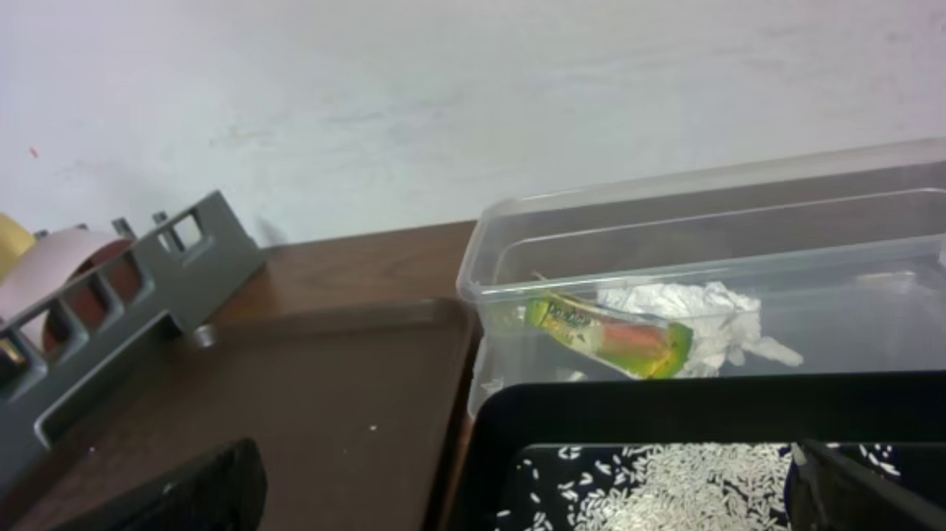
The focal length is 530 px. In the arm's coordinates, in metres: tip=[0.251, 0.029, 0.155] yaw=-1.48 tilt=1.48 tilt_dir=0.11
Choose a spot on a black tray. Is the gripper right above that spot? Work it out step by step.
Black tray: at (655, 407)
Going straight down, the gripper lands: below the picture
Offset right in the picture ≈ 0.046 m
Offset up in the picture ≈ 0.161 m
Picture right, in the arm's axes = (cos(yaw), sin(yaw)) = (cos(-1.48), sin(-1.48)) = (0.091, -0.996)
Picture up, in the arm's axes = (-sin(yaw), cos(yaw)) = (0.996, 0.091)
Move = offset right × picture right + offset up × picture up = 0.046 × (0.091, -0.996) + 0.161 × (0.996, 0.091) = (0.165, -0.031) m
Goal = tip + move = (0.251, 0.029) + (0.165, -0.031) = (0.416, -0.002) m
Distance to move = √(0.165² + (-0.031)²) = 0.168 m
Lined up (within 0.02 m)? 0.168 ≥ 0.02, so no
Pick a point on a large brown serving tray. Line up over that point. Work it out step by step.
Large brown serving tray: at (294, 427)
Going straight down, the gripper lands: below the picture
Offset right in the picture ≈ -0.196 m
Offset up in the picture ≈ 0.209 m
Picture right, in the arm's axes = (cos(yaw), sin(yaw)) = (cos(-1.48), sin(-1.48)) = (0.091, -0.996)
Picture up, in the arm's axes = (-sin(yaw), cos(yaw)) = (0.996, 0.091)
Move = offset right × picture right + offset up × picture up = -0.196 × (0.091, -0.996) + 0.209 × (0.996, 0.091) = (0.190, 0.214) m
Goal = tip + move = (0.251, 0.029) + (0.190, 0.214) = (0.441, 0.243) m
Distance to move = √(0.190² + 0.214²) = 0.286 m
Lined up before the move (within 0.02 m)? 0.286 ≥ 0.02, so no
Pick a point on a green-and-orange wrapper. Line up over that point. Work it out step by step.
Green-and-orange wrapper: at (613, 332)
Going straight down, the gripper lands: below the picture
Offset right in the picture ≈ 0.032 m
Offset up in the picture ≈ 0.193 m
Picture right, in the arm's axes = (cos(yaw), sin(yaw)) = (cos(-1.48), sin(-1.48)) = (0.091, -0.996)
Picture up, in the arm's axes = (-sin(yaw), cos(yaw)) = (0.996, 0.091)
Move = offset right × picture right + offset up × picture up = 0.032 × (0.091, -0.996) + 0.193 × (0.996, 0.091) = (0.195, -0.014) m
Goal = tip + move = (0.251, 0.029) + (0.195, -0.014) = (0.446, 0.015) m
Distance to move = √(0.195² + (-0.014)²) = 0.196 m
Lined up before the move (within 0.02 m)? 0.196 ≥ 0.02, so no
